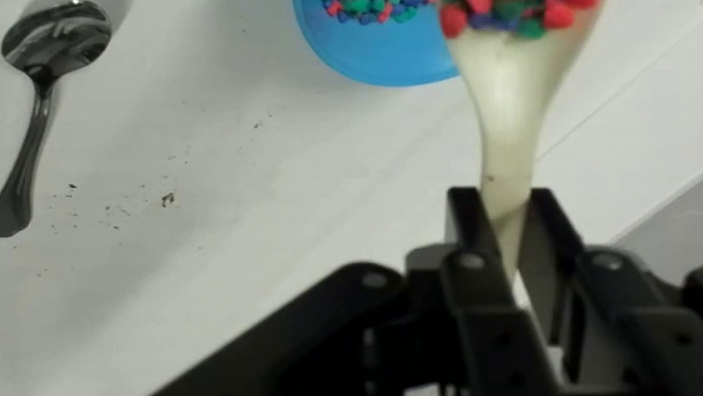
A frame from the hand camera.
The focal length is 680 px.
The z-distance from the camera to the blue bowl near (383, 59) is 12.9 inches.
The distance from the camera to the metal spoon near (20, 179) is 14.3 inches.
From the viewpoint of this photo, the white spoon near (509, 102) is 5.9 inches away.
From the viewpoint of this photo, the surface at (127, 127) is 14.7 inches away.
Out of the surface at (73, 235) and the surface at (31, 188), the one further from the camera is the surface at (73, 235).
